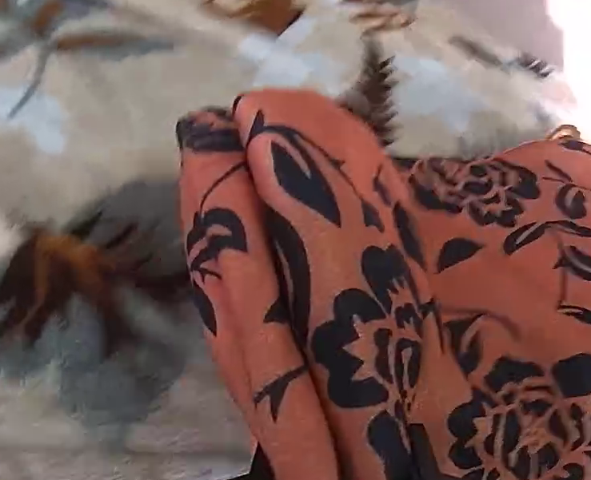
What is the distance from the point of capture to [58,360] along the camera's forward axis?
0.141m

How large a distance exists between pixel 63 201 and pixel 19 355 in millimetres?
66

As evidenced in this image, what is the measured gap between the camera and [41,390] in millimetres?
133

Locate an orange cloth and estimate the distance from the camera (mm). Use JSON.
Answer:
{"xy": [541, 323], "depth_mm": 166}

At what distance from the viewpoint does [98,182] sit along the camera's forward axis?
0.190m

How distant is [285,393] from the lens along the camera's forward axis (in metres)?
0.101

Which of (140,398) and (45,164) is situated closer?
(140,398)

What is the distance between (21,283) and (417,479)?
0.137 metres

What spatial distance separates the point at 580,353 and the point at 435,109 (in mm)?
248

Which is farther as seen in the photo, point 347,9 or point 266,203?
point 347,9

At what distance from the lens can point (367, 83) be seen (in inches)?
13.10

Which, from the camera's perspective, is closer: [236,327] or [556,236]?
[236,327]

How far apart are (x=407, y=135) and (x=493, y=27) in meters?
0.305

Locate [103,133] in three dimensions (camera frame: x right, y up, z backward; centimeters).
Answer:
(-8.6, 5.0, -20.7)

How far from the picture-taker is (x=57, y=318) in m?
0.149

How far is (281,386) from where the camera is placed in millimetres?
102

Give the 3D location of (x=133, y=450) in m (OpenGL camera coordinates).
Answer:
(-0.051, -0.062, -0.134)

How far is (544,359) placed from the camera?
158 millimetres
